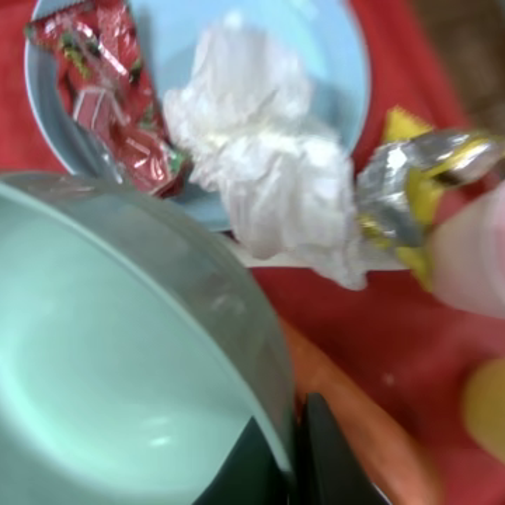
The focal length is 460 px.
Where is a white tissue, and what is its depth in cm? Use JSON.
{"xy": [271, 156], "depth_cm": 21.4}
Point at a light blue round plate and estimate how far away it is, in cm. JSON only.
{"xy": [314, 25], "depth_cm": 27.9}
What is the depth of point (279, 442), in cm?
6.8
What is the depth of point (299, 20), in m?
0.28
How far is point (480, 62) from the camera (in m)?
0.31
